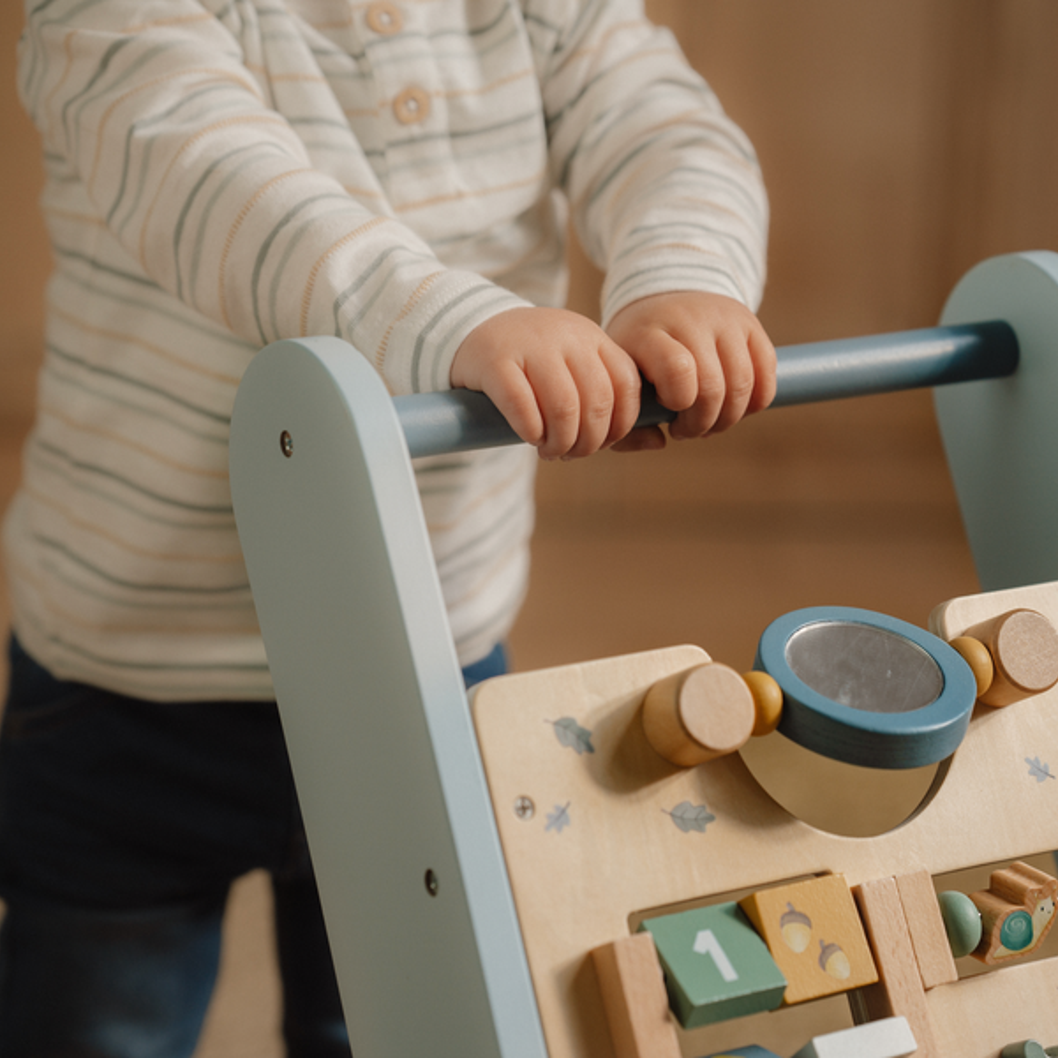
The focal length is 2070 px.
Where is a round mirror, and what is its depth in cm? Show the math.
Pixel: (868, 686)
Edge pixels: (759, 646), (967, 723)
Size in the image = sqrt((967 - 759)^2 + (723 - 646)^2) = 222 px
Actual size: about 8.9 cm
Depth = focal length * actual size / size in the image = 2070 * 8.9 / 222 = 83.0 cm
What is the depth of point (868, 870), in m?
0.831
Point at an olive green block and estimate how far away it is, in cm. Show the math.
Pixel: (715, 965)
Edge pixels: (648, 919), (771, 1009)
Size in the image = sqrt((771 - 648)^2 + (1009 - 919)^2) = 152 px
Actual size: about 5.8 cm
Depth = focal length * actual size / size in the image = 2070 * 5.8 / 152 = 79.0 cm
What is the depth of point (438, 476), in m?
1.105
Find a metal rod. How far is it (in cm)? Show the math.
Pixel: (796, 383)
Edge pixels: (404, 431), (1018, 346)
Size in the image = sqrt((1018 - 404)^2 + (431 - 346)^2) = 620 px
Actual size: about 28.6 cm
Depth = focal length * actual size / size in the image = 2070 * 28.6 / 620 = 95.5 cm
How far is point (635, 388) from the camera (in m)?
0.864
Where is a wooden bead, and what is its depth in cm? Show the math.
Pixel: (699, 715)
Edge pixels: (644, 729), (752, 699)
Size in the image = sqrt((752 - 644)^2 + (729 - 699)^2) = 112 px
Actual size: about 4.3 cm
Depth = focal length * actual size / size in the image = 2070 * 4.3 / 112 = 79.5 cm
